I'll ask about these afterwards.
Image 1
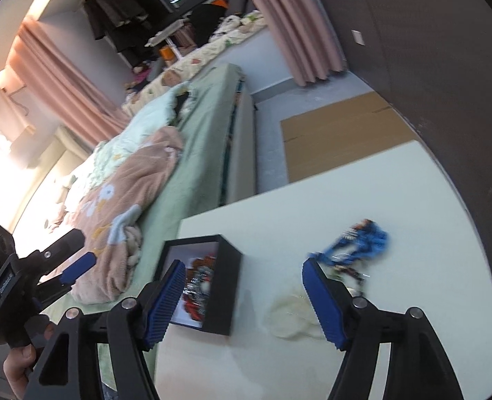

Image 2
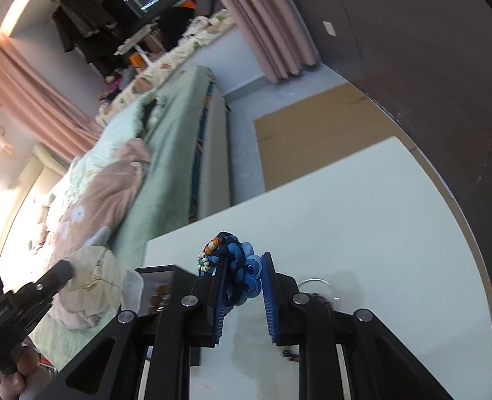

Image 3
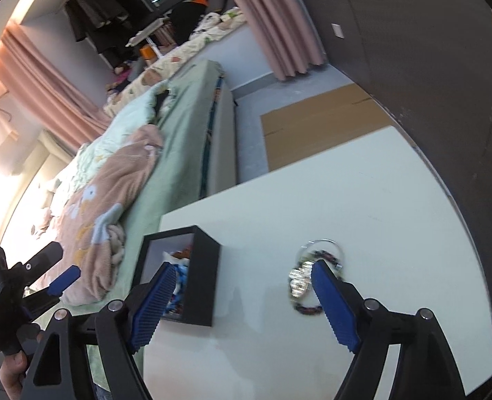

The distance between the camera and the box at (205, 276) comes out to 9.6 inches.
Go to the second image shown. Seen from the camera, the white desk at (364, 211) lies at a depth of 8.1 inches.
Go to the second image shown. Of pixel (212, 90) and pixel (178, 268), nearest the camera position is pixel (178, 268).
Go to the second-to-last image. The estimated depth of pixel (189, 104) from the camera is 33.3 inches.
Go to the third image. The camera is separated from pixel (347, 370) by 5.3 inches.
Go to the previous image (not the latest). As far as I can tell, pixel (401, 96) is 23.9 inches from the camera.
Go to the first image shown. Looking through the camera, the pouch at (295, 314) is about 8.1 inches away.
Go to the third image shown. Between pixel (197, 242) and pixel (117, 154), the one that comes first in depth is pixel (197, 242).
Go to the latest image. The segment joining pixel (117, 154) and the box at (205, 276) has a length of 21.3 inches.
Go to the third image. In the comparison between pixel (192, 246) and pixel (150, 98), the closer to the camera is pixel (192, 246).
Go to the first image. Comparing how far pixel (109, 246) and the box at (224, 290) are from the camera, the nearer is the box at (224, 290).
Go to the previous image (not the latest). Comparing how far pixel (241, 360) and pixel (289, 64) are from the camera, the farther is pixel (289, 64).
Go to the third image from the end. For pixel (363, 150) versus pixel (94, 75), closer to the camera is pixel (363, 150).
